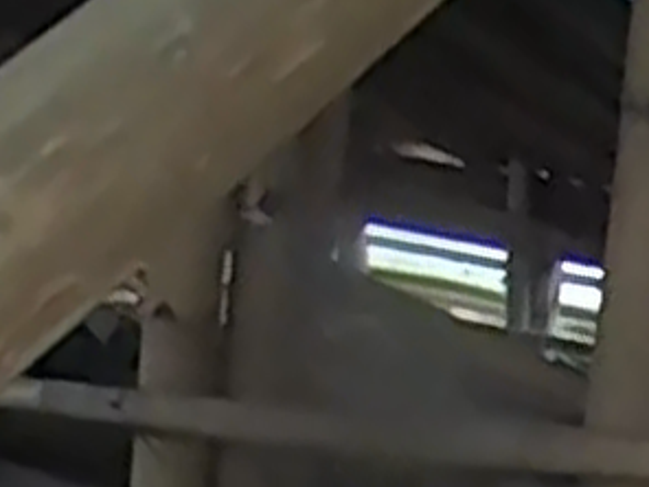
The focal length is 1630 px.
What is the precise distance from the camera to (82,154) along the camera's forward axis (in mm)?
410

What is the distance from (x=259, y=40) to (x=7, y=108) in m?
0.08

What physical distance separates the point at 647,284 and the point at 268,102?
102.7 centimetres

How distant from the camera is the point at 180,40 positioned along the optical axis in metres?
0.44

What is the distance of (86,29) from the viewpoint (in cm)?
44.3

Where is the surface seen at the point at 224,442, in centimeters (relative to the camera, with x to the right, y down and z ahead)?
(-10.6, 21.0, 171.5)

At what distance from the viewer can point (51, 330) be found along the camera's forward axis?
0.42 metres

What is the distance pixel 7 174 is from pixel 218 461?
1341 mm

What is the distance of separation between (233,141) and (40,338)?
8.2cm

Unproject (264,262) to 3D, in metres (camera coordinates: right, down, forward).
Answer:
(-0.064, 0.020, 1.749)

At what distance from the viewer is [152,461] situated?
5.525 ft

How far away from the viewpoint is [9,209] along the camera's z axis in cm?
40.1

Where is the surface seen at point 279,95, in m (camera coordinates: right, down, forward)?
(-0.013, -0.042, 0.470)

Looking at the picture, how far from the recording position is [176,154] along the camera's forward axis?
435 millimetres

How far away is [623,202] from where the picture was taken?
1460mm

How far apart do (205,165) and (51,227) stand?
6.0 centimetres

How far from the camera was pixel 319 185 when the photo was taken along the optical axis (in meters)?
1.77

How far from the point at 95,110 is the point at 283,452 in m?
1.36
